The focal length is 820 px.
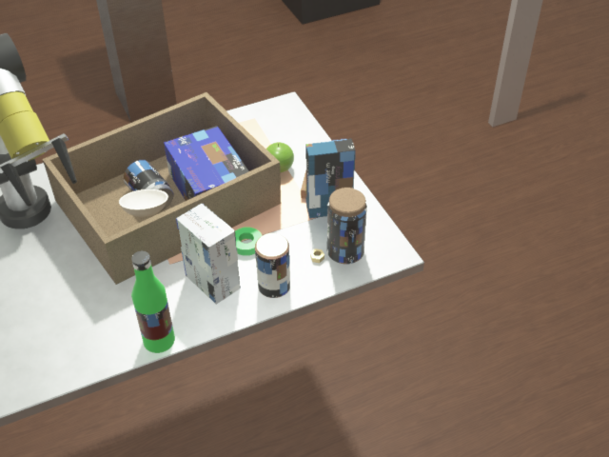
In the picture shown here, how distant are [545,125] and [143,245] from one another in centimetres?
214.8

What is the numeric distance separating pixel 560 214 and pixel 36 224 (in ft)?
6.22

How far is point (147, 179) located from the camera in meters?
1.75

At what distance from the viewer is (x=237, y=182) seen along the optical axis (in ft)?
5.50

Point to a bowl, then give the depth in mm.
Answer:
(144, 202), 1728 mm

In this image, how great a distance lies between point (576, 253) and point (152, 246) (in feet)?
5.55

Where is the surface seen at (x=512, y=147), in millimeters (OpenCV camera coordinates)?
(807, -316, 3196)

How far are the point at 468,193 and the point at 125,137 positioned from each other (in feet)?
5.13

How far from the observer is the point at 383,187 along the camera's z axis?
3043mm

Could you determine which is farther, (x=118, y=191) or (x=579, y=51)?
(x=579, y=51)

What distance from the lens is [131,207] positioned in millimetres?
1710

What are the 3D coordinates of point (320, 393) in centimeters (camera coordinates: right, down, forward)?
(4.6, 48.6, 242.3)

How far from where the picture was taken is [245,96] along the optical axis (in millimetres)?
3436

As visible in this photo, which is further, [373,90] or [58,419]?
[373,90]

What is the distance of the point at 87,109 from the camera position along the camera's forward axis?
11.106ft

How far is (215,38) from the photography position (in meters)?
3.74

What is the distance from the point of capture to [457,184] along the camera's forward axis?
305.1 centimetres

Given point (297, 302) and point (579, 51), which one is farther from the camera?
point (579, 51)
